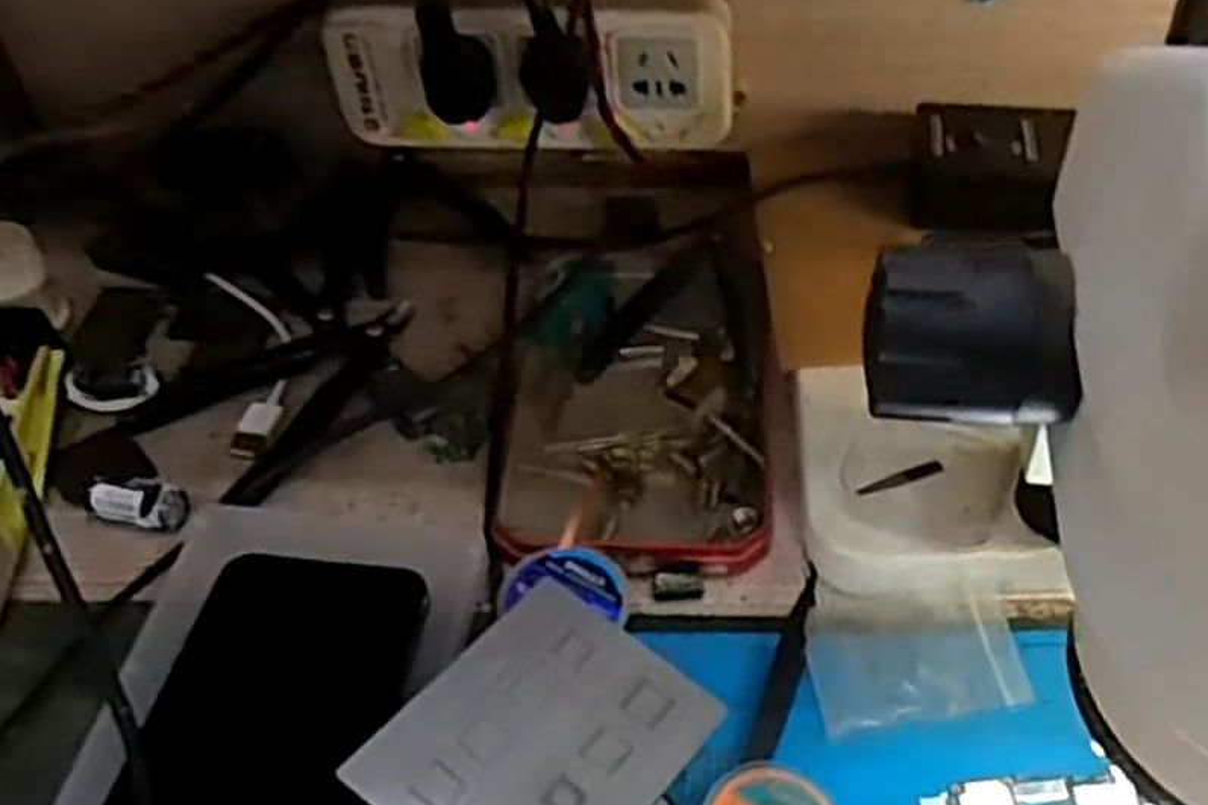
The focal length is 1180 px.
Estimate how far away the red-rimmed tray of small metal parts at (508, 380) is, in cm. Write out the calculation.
Endpoints: (534, 135), (534, 552)
Physical span: about 18.0 cm
Span in the image = 552 - 135 = 417 px
Depth = focal length * physical span / span in the image = 1180 * 18.0 / 417 = 50.9 cm
